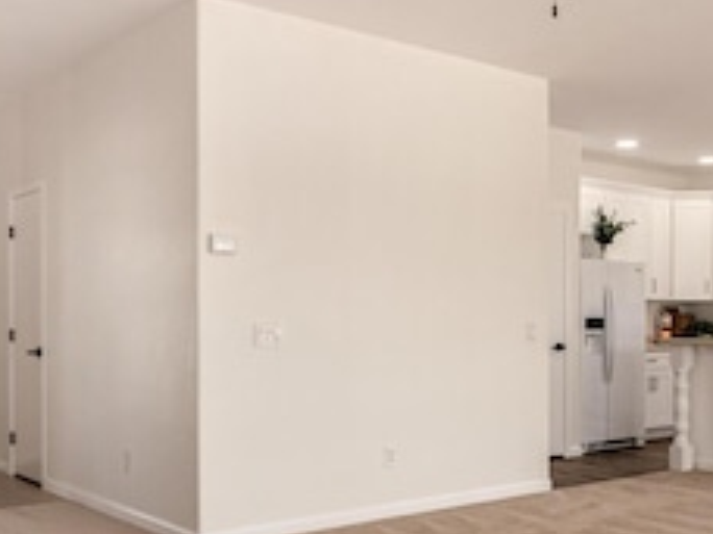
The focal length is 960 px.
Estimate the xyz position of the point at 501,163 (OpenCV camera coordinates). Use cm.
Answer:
(97, -67, 624)

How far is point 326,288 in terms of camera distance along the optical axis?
5.44m

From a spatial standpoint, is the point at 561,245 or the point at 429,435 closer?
the point at 429,435

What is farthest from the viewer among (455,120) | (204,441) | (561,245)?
(561,245)

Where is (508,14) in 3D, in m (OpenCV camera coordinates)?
(0.82, -1.33, 5.11)

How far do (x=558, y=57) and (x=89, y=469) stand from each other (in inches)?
152

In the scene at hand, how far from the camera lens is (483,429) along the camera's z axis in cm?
603

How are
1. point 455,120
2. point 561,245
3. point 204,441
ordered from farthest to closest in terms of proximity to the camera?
point 561,245, point 455,120, point 204,441

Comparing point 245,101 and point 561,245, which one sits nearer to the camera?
point 245,101

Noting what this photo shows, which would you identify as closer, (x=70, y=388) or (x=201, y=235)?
(x=201, y=235)

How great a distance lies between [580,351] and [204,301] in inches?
160

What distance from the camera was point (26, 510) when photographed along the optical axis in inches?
244

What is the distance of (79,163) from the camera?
21.6ft

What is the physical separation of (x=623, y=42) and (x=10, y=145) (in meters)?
4.92

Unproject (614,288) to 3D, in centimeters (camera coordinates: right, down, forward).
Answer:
(231, 19, 828)

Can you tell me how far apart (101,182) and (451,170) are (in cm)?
211

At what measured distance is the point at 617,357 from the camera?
8.29m

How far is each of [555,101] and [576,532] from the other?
11.0 feet

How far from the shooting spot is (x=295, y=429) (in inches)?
208

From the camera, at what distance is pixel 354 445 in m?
5.48

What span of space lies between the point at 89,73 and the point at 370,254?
2196 mm

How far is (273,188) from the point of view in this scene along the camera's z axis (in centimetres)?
528

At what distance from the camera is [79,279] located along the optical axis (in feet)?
21.4
